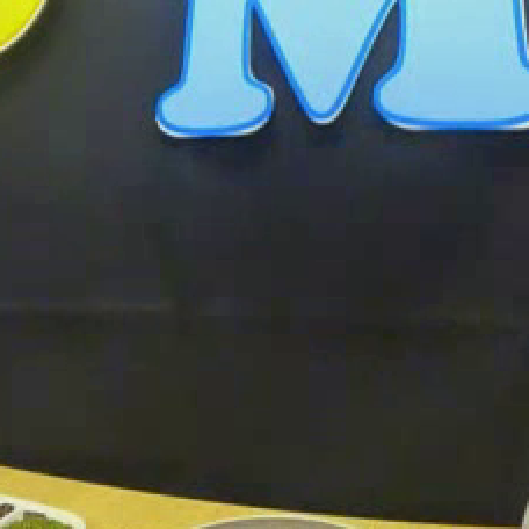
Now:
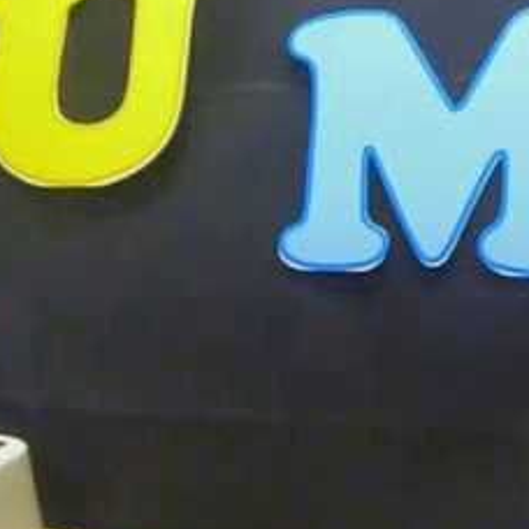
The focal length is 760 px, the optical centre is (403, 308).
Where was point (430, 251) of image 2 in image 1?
[320, 106]
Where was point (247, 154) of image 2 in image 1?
[127, 23]
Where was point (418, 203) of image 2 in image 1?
[306, 53]
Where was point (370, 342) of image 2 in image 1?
[259, 216]
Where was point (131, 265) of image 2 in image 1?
[3, 151]
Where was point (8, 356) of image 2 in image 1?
out of view
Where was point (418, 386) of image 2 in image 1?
[311, 268]
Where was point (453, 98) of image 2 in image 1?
out of view
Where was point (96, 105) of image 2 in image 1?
out of view
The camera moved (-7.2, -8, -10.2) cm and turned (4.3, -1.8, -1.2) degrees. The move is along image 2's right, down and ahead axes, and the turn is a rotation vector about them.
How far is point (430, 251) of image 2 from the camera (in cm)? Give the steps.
Same point in image 1: (320, 106)
Lens distortion: too large to triangulate
Estimated depth ≈ 72.1 cm
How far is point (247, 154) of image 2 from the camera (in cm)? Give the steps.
Same point in image 1: (127, 23)
Lens distortion: too large to triangulate
Estimated depth ≈ 74.1 cm
